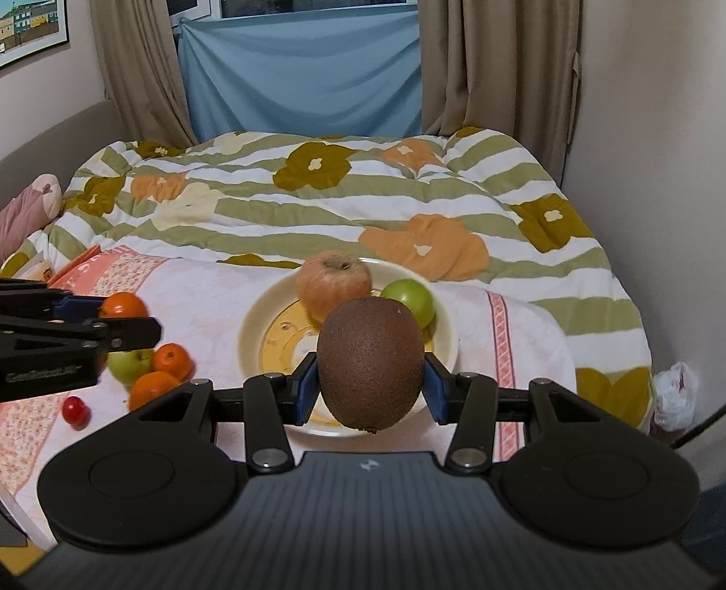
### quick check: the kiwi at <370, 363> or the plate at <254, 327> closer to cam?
the kiwi

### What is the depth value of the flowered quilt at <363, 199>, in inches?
~32.8 in

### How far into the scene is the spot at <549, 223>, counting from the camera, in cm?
~75.2 cm

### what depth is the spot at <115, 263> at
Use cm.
~43.3 cm

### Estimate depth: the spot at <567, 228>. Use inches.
~27.6 in

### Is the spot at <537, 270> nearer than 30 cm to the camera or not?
no

